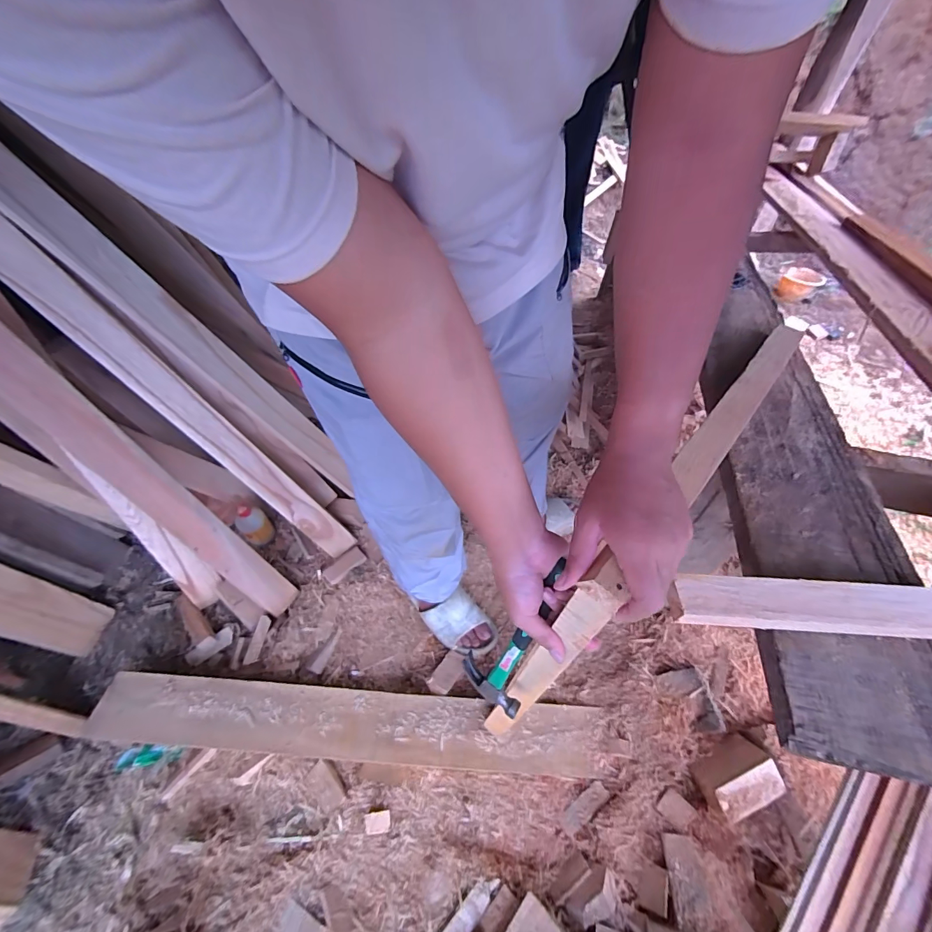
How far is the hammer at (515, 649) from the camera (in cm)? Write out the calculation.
Edge pixels: (562, 557), (505, 714)
Real size across the line of sight ≈ 20.2 cm
Size in pixels = √((562 - 505)² + (714 - 557)²) = 167 px
Focal length ≈ 400 px
Depth = focal length · real size / size in pixels = 400 · 20.2 / 167 = 48.4 cm
